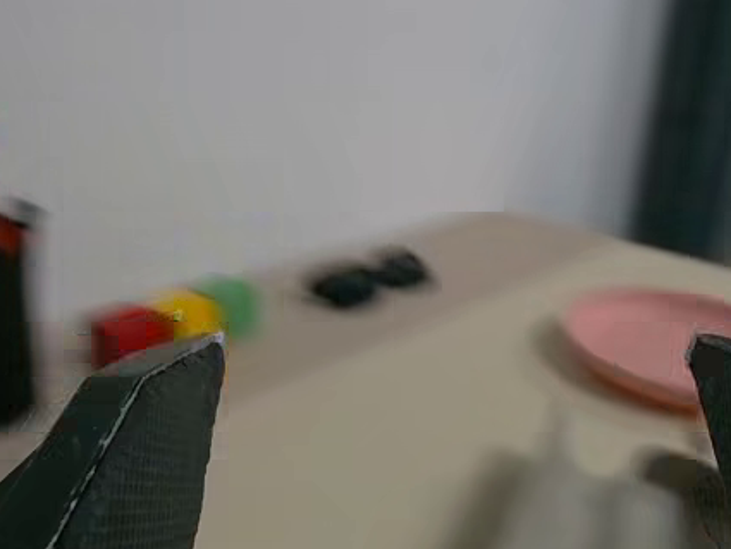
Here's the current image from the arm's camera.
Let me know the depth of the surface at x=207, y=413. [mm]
96 millimeters
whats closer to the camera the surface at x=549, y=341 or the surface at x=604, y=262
the surface at x=549, y=341
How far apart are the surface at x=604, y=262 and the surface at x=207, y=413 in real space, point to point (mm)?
752 millimeters
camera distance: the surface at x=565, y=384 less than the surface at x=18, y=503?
no
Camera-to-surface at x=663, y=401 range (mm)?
458 millimeters
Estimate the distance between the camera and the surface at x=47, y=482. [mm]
63 millimeters
